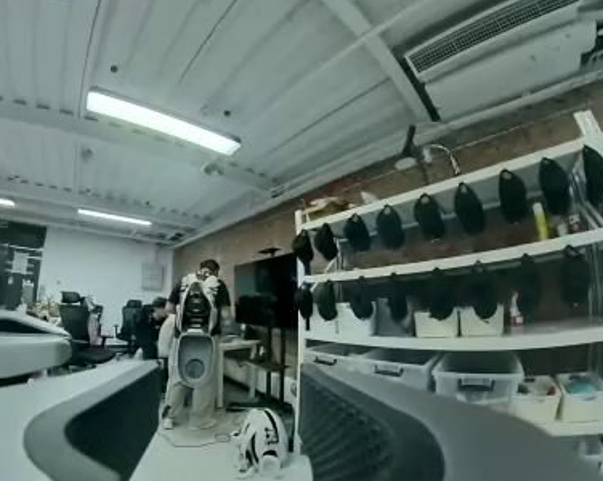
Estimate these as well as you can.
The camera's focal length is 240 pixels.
Determine whether pixel (164, 284) is positioned at a distance of less than 3 metres from the camera.
Answer:
No
Say the depth of pixel (178, 226). (Unit: metres) Just the number.
Answer:
4.16
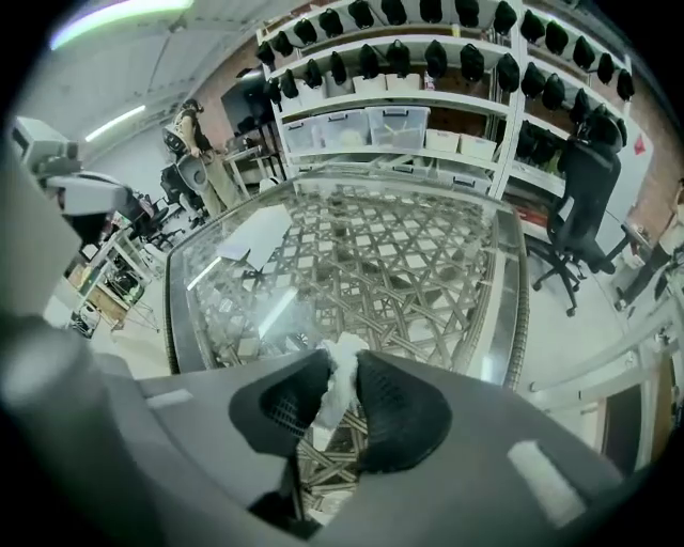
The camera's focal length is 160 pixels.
Determine whether pixel (373, 155) is positioned at a distance of less than 0.7 metres from the camera.
Answer:
No
Say the depth of pixel (293, 141). (Unit: metres) Just the number.
Answer:
1.29
